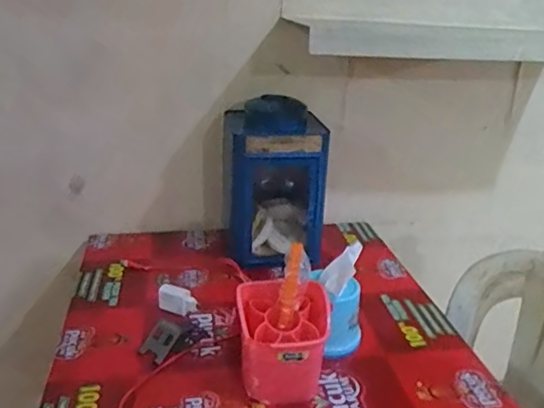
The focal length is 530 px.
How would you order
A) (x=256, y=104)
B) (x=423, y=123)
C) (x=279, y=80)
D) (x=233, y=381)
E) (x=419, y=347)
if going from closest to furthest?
(x=233, y=381), (x=419, y=347), (x=256, y=104), (x=279, y=80), (x=423, y=123)

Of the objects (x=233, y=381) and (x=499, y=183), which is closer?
(x=233, y=381)

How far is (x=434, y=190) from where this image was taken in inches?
68.72

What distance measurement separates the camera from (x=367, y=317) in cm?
119.1

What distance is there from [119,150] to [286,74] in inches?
20.43

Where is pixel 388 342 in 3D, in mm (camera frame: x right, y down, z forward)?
(243, 287, 1126)

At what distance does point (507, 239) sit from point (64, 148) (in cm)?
142.1

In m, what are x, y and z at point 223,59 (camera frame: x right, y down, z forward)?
(-0.134, -0.401, 1.461)

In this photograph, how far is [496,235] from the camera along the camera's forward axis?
1785 millimetres

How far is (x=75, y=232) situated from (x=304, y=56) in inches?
33.18

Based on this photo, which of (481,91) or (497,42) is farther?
(481,91)

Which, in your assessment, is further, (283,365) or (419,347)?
(419,347)

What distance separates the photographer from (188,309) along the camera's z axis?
1.181m

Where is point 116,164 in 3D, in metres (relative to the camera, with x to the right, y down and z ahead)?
(-0.444, -0.115, 1.528)

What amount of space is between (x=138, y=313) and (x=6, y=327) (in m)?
0.703

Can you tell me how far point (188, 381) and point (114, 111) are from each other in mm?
782

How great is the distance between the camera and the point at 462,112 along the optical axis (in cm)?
164.1

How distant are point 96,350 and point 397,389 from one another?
589mm

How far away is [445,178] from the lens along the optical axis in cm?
173.1

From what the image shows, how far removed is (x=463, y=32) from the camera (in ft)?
3.828

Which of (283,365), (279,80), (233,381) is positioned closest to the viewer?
(283,365)

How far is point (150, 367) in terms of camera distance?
1.032m

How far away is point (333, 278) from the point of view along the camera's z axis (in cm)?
104.0
